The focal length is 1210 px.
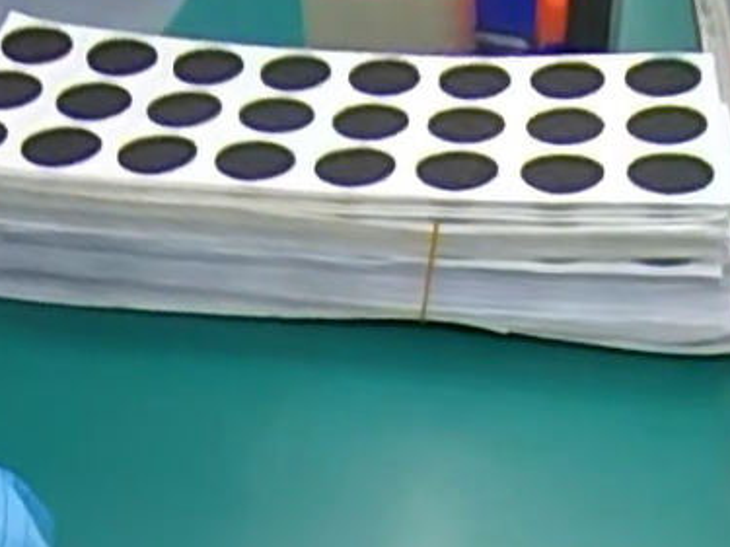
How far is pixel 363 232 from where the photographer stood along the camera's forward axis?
434 millimetres

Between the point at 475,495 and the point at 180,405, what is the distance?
0.116 metres

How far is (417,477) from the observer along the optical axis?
1.434 feet

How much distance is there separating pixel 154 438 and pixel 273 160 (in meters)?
0.115

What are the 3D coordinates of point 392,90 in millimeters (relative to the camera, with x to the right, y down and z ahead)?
(11, -74, 502)

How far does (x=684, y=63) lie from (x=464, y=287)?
13.7 cm

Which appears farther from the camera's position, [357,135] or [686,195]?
[357,135]

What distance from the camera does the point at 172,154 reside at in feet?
1.496

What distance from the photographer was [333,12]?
2.091ft

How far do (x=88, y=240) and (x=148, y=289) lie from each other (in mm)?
29

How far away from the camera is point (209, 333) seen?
45.9 cm

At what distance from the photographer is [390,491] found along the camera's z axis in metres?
0.441

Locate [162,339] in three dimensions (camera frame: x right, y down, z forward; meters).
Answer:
(-0.077, 0.025, 0.461)

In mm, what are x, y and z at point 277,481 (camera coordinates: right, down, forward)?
(-33, 78, 452)

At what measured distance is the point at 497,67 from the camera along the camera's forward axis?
0.515 meters

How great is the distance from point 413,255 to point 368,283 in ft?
0.071

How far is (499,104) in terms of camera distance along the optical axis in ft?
1.612

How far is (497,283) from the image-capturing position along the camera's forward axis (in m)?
0.436

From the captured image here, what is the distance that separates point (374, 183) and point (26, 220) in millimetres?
131
